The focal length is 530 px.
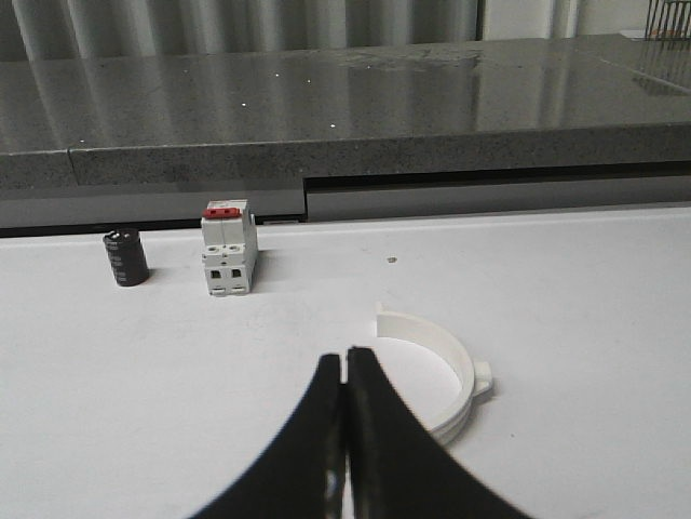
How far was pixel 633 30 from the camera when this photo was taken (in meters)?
1.103

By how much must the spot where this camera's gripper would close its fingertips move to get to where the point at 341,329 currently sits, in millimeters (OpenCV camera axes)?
(-3, 33, 303)

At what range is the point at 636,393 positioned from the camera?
34.7 cm

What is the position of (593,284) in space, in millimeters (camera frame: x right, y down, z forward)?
(215, 33, 459)

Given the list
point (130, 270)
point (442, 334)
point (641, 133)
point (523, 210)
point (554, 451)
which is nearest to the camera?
point (554, 451)

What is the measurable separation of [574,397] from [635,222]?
0.945 ft

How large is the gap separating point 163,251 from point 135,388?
0.202 metres

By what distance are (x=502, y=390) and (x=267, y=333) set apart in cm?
17.9

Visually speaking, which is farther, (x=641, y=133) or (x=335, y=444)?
(x=641, y=133)

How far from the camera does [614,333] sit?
0.401 meters

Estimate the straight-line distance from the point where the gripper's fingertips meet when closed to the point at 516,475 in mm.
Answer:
223

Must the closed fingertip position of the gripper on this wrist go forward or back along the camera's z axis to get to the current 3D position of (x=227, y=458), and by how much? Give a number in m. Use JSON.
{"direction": "forward", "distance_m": 0.198}

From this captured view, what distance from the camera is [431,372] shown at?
37.2 centimetres

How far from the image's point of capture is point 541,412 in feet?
1.101

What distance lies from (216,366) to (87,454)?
97 mm

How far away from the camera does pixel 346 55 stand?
97.9cm

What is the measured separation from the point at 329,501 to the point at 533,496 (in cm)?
26.3

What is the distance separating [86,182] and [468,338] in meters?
0.406

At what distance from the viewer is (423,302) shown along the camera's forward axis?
0.447 m

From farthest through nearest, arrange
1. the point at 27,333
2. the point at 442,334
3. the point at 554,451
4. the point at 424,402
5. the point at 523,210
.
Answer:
the point at 523,210, the point at 27,333, the point at 442,334, the point at 424,402, the point at 554,451

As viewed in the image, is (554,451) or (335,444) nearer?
(335,444)

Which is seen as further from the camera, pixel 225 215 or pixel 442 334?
pixel 225 215

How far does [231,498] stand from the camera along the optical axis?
2.55 inches

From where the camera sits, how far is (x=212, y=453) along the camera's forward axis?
31.9 centimetres

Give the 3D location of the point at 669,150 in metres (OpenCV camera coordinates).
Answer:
(0.331, -0.097, 0.541)

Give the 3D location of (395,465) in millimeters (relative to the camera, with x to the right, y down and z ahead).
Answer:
(7, 29, 72)

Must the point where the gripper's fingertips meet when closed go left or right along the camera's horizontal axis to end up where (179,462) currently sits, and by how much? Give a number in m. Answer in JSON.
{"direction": "left", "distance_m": 0.098}
